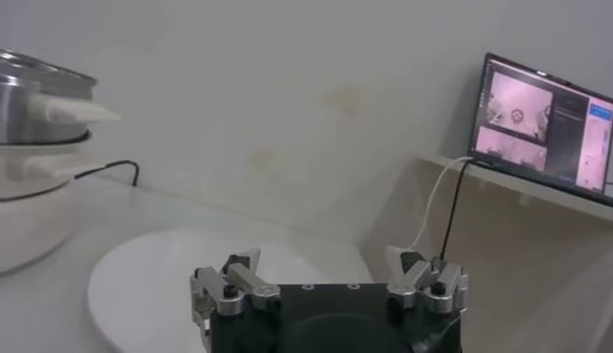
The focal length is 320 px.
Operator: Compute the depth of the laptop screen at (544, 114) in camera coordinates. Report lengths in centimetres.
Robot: 72.6 centimetres
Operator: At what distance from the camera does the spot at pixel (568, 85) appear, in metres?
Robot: 0.747 metres
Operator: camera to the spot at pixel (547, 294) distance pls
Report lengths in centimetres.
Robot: 80.6 centimetres
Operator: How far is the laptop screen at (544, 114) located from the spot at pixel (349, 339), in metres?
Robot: 0.830 metres
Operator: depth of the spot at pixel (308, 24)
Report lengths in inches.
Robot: 27.1 inches
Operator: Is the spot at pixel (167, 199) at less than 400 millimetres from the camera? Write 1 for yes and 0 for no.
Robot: 0
